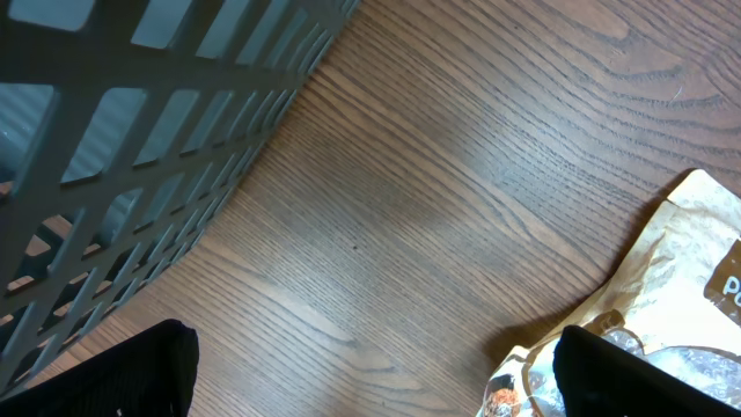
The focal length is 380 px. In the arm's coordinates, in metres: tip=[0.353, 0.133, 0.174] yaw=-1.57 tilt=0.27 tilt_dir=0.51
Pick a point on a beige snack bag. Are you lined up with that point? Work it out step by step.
Beige snack bag: at (662, 311)
Spot straight below the gripper: (404, 201)
Gap right in the image ≈ 0.164 m
Gap up in the image ≈ -0.057 m
Image right, in the arm's axes = (cos(yaw), sin(yaw)) = (cos(-1.57), sin(-1.57)) = (0.001, -1.000)
Image up, in the arm's axes = (-sin(yaw), cos(yaw)) = (1.000, 0.001)
Move = gap right × image right + gap up × image up = 0.164 × (0.001, -1.000) + (-0.057) × (1.000, 0.001) = (-0.057, -0.164) m
New position = tip + move = (0.353, 0.133) + (-0.057, -0.164) = (0.296, -0.031) m
Length of the move = √((-0.057)² + (-0.164)²) = 0.174 m
Lined up (within 0.02 m)? 0.174 ≥ 0.02, so no
